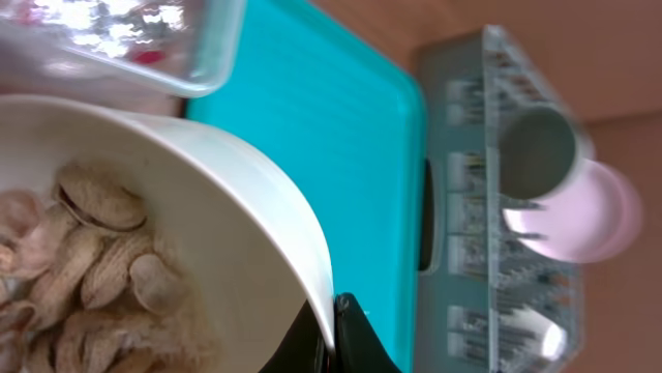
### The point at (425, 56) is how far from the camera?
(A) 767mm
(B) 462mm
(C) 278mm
(B)

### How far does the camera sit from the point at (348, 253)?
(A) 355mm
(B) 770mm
(A)

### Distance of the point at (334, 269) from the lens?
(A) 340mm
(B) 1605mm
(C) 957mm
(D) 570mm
(A)

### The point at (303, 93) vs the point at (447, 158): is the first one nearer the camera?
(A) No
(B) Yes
(B)

